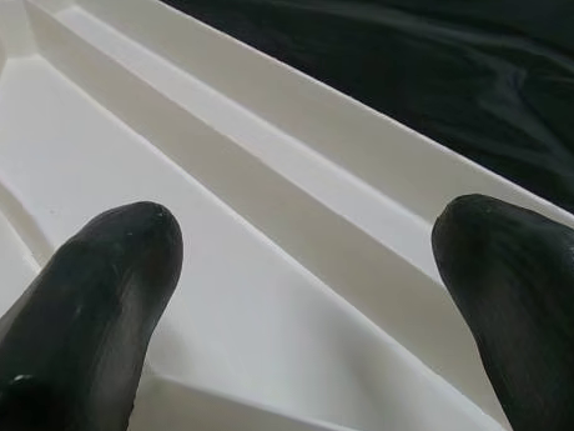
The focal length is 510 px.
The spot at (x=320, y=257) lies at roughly 17 centimeters from the camera.
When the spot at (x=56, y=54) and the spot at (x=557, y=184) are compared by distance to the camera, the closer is the spot at (x=557, y=184).
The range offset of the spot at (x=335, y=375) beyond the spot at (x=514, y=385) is 6 centimeters.
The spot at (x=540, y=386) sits 7 centimeters from the camera.
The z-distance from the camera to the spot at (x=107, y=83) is 23 centimeters.
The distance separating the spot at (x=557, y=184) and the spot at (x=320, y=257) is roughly 12 centimeters.
